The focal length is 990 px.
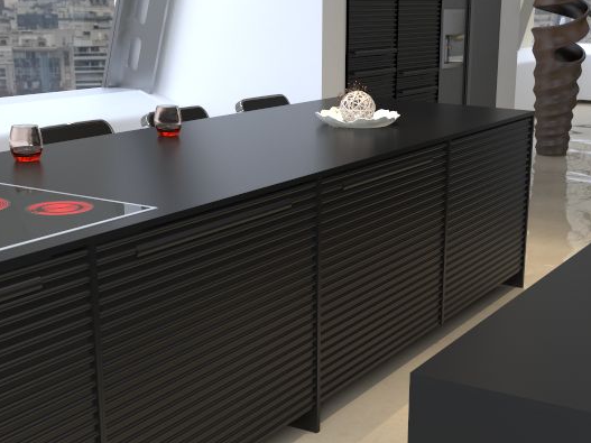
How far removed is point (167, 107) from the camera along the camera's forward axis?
370 cm

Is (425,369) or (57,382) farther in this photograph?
(57,382)

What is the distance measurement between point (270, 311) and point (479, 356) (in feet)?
4.68

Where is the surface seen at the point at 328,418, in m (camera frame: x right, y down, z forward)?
(0.11, 0.66, 3.30)

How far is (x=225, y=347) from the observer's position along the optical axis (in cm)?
271

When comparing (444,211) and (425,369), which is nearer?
(425,369)

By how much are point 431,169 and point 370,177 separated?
0.49 metres

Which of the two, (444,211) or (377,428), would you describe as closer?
(377,428)

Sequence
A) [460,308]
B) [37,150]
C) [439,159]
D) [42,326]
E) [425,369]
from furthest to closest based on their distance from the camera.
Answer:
1. [460,308]
2. [439,159]
3. [37,150]
4. [42,326]
5. [425,369]

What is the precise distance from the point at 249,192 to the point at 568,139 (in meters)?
6.37

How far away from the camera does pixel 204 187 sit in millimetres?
2750

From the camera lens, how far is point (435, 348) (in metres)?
3.94

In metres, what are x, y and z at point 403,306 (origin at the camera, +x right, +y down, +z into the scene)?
(0.40, 0.31, 3.63)

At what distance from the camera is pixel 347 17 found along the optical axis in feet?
19.0

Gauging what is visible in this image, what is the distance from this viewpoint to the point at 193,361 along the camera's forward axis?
102 inches

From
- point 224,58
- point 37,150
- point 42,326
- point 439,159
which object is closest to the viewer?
point 42,326

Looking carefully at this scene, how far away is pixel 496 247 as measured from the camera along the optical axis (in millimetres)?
4388

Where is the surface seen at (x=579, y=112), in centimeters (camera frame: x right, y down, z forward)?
(336, -130, 1161)

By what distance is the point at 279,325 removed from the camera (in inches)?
116

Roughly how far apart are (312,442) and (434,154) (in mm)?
1201

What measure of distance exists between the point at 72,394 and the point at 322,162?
123cm

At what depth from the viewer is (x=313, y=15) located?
5636 millimetres

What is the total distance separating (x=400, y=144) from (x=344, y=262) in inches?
22.0
